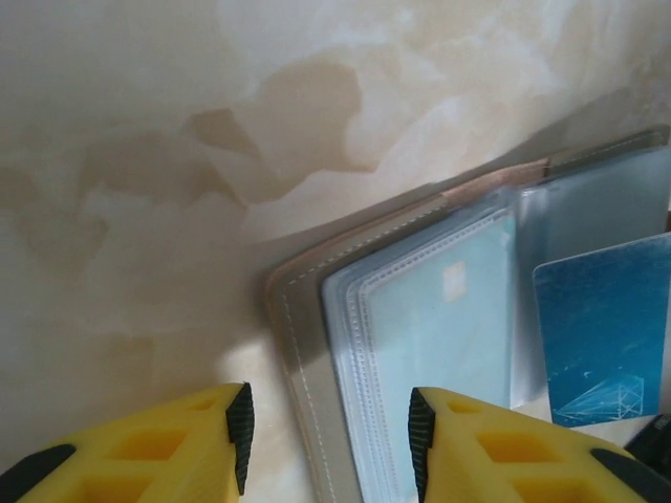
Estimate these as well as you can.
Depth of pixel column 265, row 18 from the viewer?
approximately 0.078m
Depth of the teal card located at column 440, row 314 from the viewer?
approximately 0.118m
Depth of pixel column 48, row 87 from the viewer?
approximately 0.063m
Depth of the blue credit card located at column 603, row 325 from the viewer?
approximately 0.130m
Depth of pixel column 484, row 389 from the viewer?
approximately 0.145m
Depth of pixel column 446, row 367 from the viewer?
approximately 0.128m
